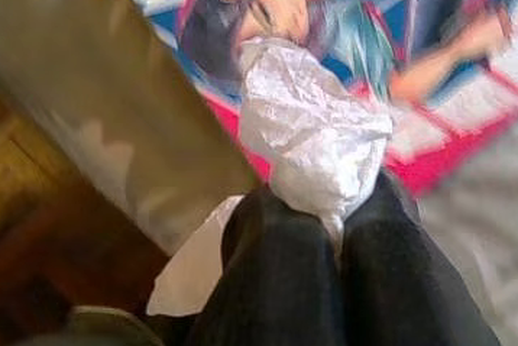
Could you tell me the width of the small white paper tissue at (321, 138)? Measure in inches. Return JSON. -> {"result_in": 0.9}
